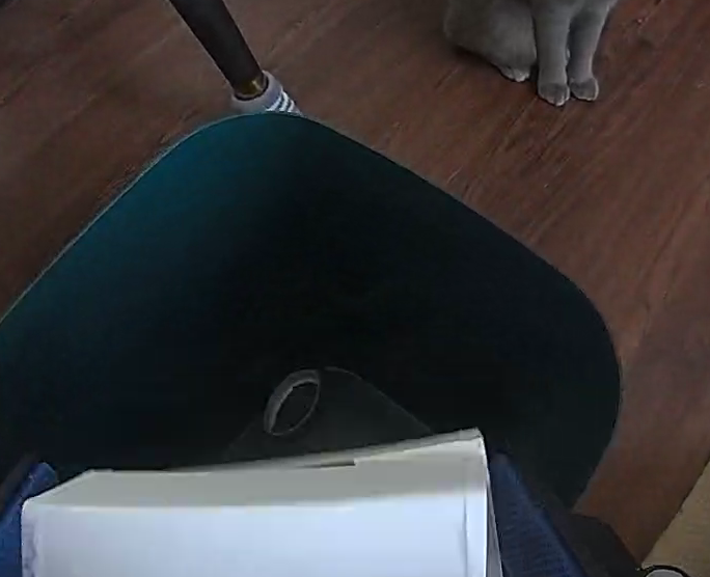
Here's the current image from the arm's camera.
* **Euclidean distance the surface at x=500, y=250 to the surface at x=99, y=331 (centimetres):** 19.3
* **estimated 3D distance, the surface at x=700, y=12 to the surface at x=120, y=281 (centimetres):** 77.3
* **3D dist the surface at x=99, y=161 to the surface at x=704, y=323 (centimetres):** 62.8
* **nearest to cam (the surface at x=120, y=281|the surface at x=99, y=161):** surface at x=120, y=281
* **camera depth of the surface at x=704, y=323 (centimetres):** 51.4
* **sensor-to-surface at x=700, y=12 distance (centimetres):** 68.3
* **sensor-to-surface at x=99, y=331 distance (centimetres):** 29.6
